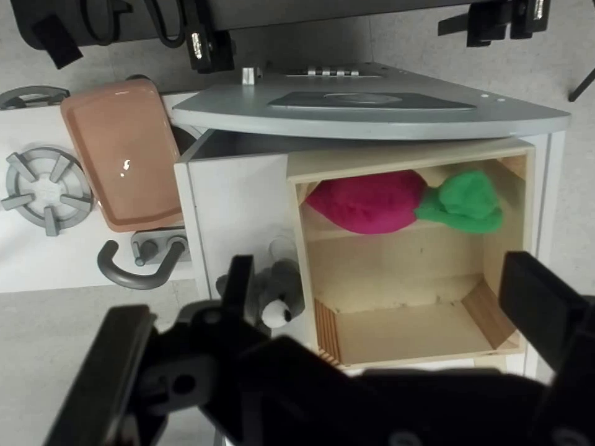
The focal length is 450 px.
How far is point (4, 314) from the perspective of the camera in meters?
1.342

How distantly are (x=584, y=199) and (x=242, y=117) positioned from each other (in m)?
1.141

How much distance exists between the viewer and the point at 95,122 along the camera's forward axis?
0.674m

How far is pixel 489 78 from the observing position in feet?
3.394

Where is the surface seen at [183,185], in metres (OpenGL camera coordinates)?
(-0.077, 0.026, -0.310)

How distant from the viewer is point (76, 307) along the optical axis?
52.16 inches

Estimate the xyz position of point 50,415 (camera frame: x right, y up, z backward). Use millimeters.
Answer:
(-800, -626, -1475)

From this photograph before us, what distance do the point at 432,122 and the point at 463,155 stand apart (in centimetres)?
2.4

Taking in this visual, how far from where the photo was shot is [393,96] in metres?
0.339

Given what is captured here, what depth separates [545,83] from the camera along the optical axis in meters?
1.032

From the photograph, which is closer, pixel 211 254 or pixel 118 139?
pixel 211 254

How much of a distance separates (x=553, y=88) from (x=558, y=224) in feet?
1.112

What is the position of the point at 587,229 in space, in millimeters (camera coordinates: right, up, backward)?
(735, -16, -1150)

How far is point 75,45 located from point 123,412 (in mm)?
408

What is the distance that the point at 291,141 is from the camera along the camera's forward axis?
1.123 feet

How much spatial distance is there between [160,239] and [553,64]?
927 millimetres

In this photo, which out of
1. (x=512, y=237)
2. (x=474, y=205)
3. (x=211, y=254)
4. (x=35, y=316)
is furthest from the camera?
(x=35, y=316)

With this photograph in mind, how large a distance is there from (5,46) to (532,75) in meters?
1.224

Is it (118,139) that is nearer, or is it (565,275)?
(118,139)

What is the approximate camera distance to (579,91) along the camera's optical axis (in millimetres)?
1012

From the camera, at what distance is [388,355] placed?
0.292 metres

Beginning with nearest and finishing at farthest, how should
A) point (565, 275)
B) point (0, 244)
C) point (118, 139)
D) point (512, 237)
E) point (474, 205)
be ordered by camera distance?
point (474, 205) < point (512, 237) < point (118, 139) < point (0, 244) < point (565, 275)

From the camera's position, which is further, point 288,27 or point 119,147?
point 288,27
